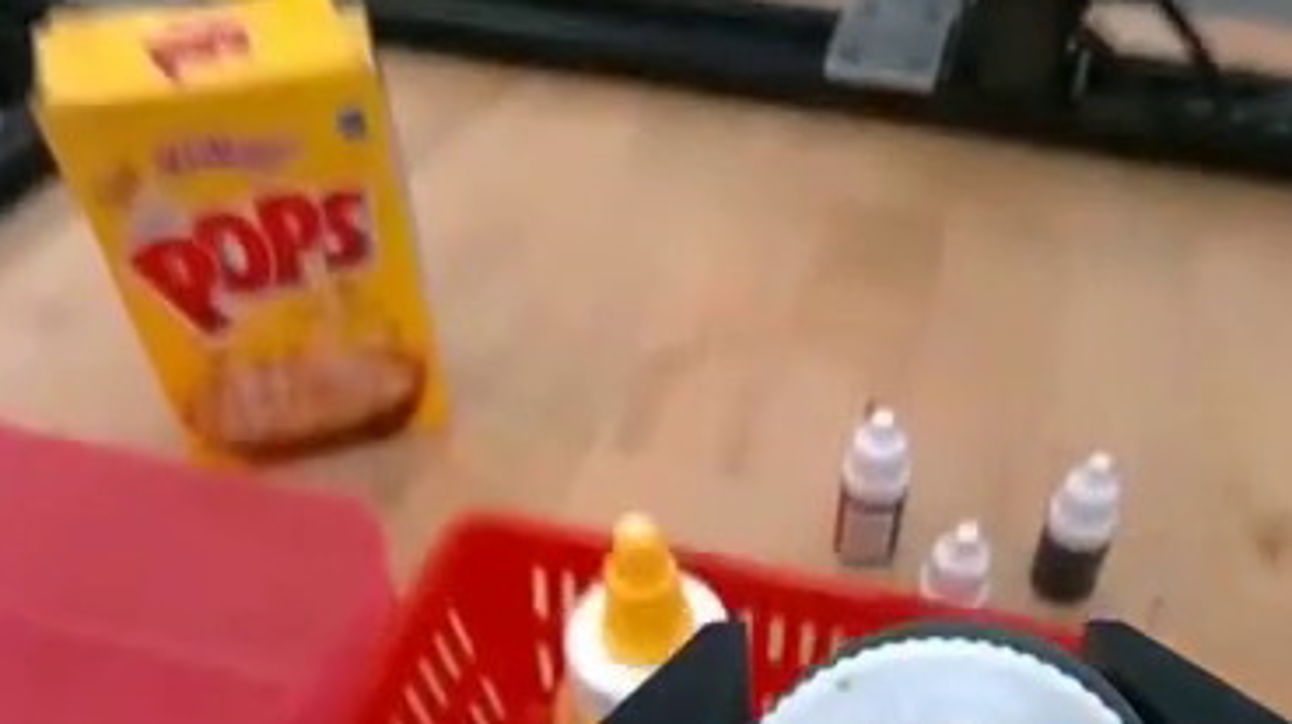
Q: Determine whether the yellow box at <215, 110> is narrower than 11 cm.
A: Yep.
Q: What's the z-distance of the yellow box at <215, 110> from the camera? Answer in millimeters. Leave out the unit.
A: 260
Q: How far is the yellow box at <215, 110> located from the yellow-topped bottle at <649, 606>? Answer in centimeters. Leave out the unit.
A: 18
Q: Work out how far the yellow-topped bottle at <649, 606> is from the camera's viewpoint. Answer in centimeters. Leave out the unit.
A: 17
